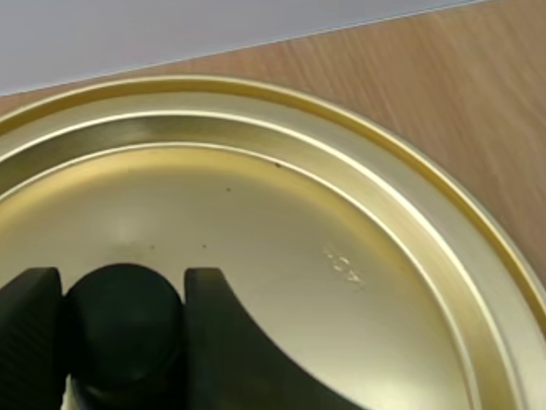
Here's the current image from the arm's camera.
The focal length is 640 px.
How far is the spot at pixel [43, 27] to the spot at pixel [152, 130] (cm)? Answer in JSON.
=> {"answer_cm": 17.1}
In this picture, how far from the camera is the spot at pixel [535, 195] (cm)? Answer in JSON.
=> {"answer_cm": 27.4}
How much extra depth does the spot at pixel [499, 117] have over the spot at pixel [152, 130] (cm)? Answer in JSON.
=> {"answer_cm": 12.1}
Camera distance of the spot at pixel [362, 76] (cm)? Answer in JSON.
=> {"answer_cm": 31.8}
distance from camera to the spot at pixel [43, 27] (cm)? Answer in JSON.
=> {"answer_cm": 30.7}
